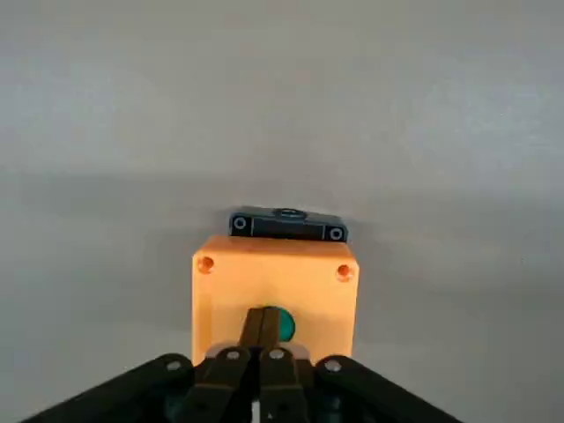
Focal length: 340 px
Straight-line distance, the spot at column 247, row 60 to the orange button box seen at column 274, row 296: 14.8cm.
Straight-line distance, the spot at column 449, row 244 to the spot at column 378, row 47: 13.6cm.
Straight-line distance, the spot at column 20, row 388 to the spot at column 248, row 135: 25.8cm.
